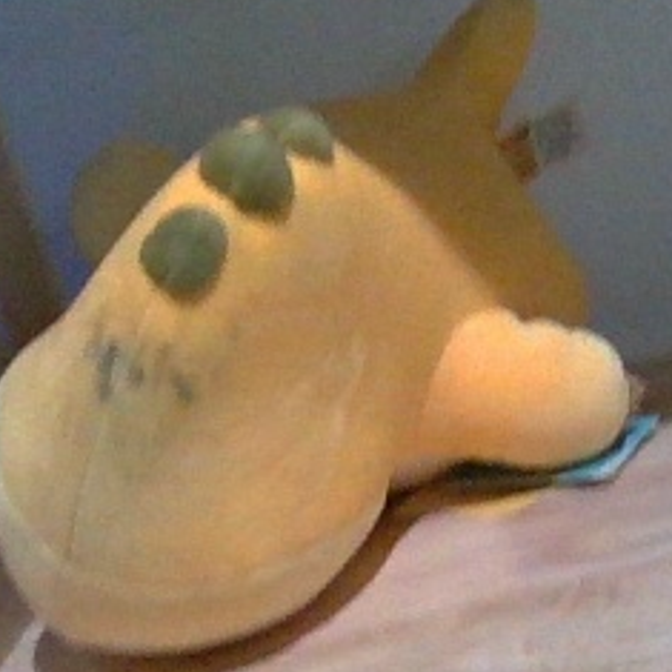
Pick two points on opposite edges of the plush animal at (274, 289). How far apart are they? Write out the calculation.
Physical size ≈ 10.4 cm
Edges: (206, 144), (380, 517)
Size in the image = √((380 - 206)² + (517 - 144)²) = 412 px
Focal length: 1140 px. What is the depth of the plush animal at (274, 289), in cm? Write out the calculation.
Distance from the camera = focal length × physical size / size in the image = 1140 × 10.4 / 412 = 28.8 cm
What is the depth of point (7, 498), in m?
0.260
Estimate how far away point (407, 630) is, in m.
0.275
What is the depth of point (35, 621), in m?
0.343
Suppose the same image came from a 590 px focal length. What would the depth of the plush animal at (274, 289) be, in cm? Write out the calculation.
Distance from the camera = focal length × physical size / size in the image = 590 × 10.4 / 412 = 14.9 cm
